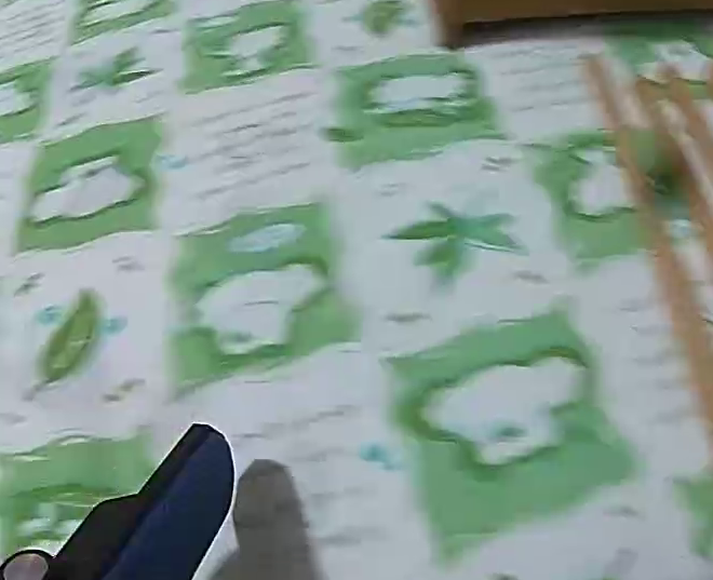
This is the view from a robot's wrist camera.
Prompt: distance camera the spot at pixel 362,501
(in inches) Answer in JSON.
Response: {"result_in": 4.9}

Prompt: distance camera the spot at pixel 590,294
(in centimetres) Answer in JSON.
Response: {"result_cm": 14.5}

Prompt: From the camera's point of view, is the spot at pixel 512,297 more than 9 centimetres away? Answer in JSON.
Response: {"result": true}

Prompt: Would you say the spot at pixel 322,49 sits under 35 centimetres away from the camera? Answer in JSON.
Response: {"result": true}

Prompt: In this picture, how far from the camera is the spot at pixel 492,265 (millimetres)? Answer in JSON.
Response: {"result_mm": 151}

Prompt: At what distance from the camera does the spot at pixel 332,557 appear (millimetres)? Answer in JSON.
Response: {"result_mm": 118}

